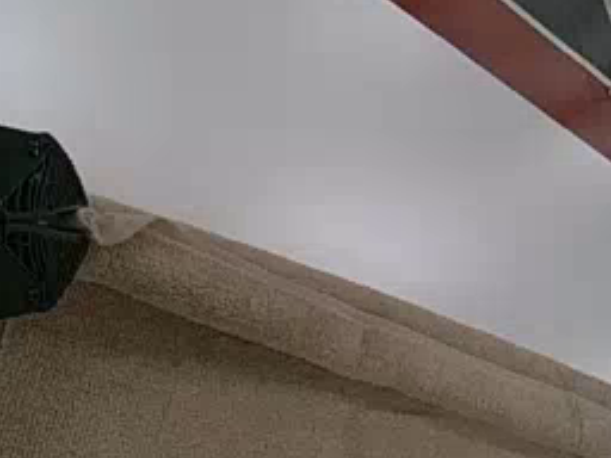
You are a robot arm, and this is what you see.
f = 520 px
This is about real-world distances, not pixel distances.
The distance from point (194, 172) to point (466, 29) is 2.600 m.
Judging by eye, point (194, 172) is 0.292 m from the camera.
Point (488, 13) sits 2.805 m from the camera.
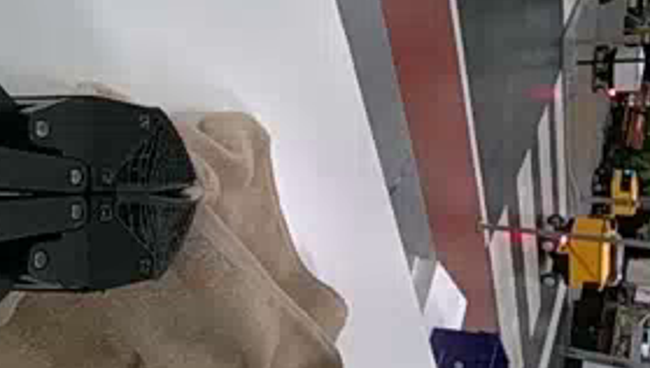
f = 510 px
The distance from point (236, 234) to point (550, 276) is 6.264 m.
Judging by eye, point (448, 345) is 2.297 m from the camera.
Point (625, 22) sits 7.618 m from the camera.
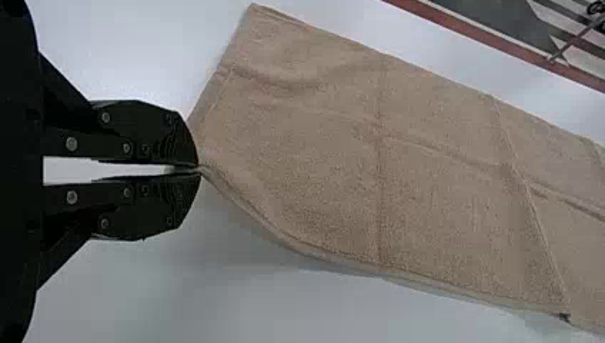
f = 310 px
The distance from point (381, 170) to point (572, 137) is 0.413 m.
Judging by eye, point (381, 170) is 0.325 m from the camera.
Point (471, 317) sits 0.266 m from the camera.
